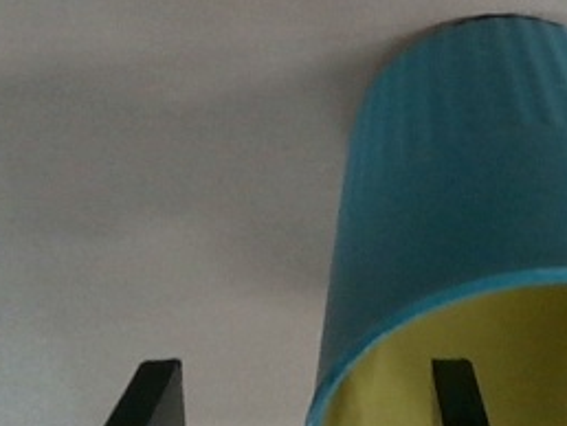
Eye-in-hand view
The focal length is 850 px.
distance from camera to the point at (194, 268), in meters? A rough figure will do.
Approx. 0.25 meters.

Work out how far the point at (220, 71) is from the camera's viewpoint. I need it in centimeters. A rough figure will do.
Approx. 21 centimeters.

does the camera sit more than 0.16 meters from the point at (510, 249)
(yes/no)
No.

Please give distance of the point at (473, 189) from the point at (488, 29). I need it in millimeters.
Approx. 66 millimeters.

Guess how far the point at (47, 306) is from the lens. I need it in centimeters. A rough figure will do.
Approx. 26 centimeters.

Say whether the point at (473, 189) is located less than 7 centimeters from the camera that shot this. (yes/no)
No.

